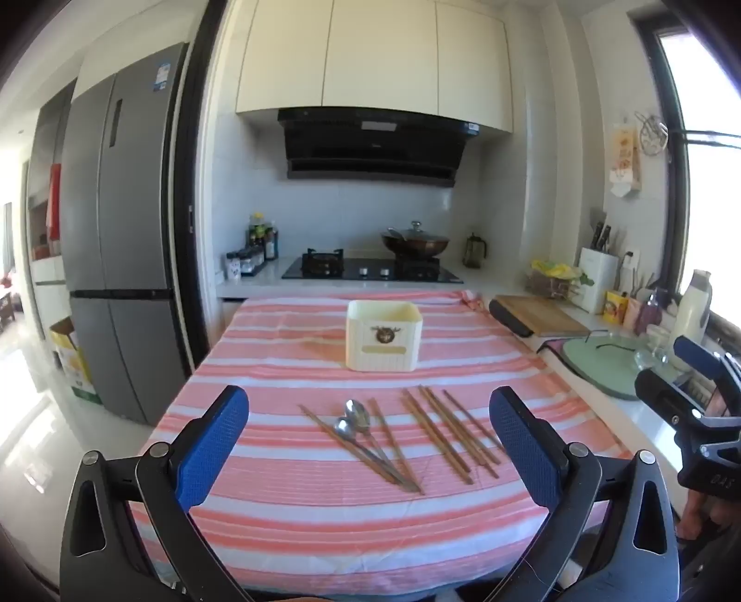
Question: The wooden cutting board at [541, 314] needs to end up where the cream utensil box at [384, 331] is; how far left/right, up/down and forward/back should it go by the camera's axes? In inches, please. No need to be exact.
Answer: left by 20 inches, down by 1 inch, back by 8 inches

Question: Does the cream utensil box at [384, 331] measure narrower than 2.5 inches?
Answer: no

